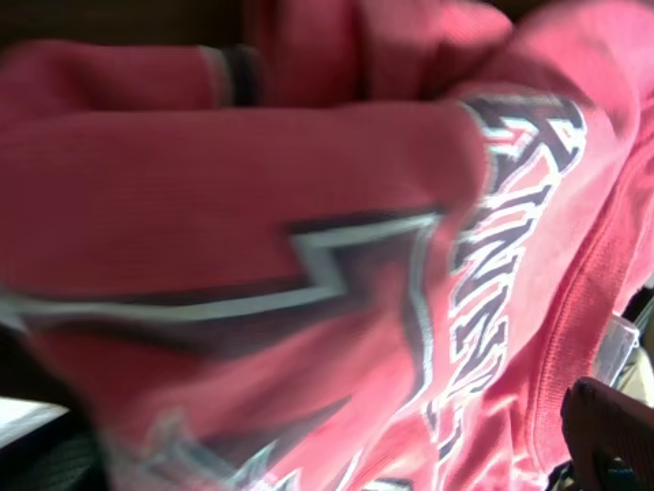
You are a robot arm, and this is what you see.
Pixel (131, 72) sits 0.070m from the camera.
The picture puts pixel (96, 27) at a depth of 0.072m.
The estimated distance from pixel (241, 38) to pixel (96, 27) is 0.025m.
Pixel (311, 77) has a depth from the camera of 0.084m.
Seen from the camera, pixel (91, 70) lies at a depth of 0.067m.
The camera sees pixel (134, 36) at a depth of 0.075m.
